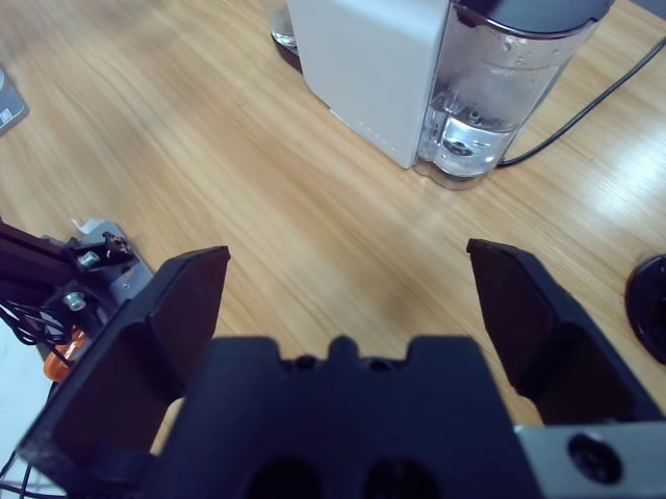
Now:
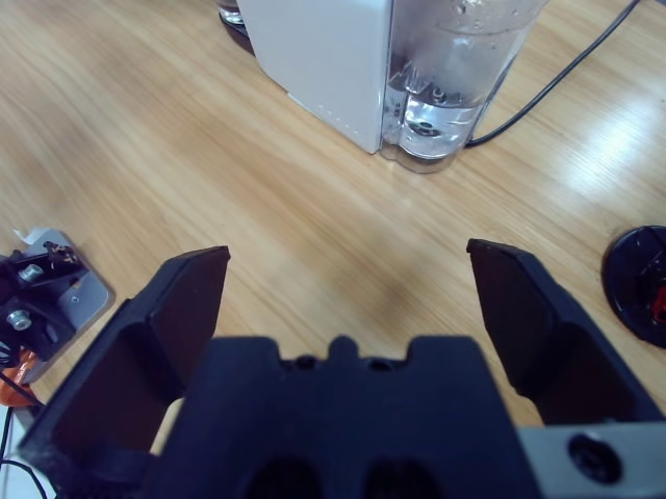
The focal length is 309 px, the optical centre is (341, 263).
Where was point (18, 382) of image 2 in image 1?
[67, 358]
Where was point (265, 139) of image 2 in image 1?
[307, 150]
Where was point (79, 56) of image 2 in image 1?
[138, 64]
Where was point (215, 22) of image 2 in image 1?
[266, 39]
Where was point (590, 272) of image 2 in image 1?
[614, 295]
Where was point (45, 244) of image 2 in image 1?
[104, 234]
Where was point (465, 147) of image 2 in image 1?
[497, 167]
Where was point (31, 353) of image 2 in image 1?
[81, 333]
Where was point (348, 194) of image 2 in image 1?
[381, 206]
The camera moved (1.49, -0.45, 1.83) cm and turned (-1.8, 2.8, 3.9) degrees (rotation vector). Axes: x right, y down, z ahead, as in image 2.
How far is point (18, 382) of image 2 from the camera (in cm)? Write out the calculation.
Match in image 1: (67, 358)
Lens distortion: too large to triangulate
Estimated depth ≈ 25.5 cm
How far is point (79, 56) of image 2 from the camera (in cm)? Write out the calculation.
Match in image 1: (138, 64)
Lens distortion: too large to triangulate
Estimated depth ≈ 38.4 cm
